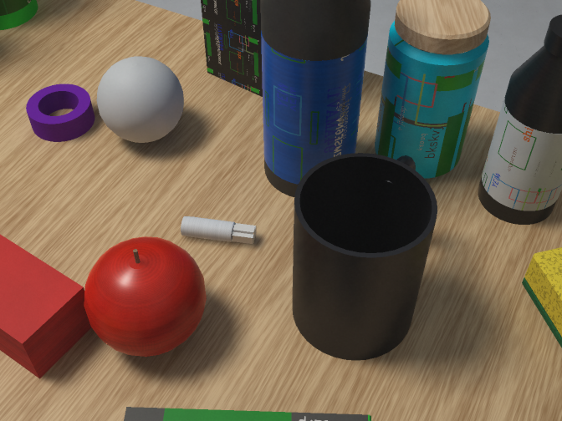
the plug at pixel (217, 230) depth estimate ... 499 millimetres.
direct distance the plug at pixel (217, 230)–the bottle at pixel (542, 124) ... 225 millimetres.
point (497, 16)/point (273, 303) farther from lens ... Point (497, 16).
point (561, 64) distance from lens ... 433 millimetres.
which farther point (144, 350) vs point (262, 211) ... Point (262, 211).
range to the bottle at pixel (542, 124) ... 451 millimetres.
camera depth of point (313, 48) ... 436 millimetres.
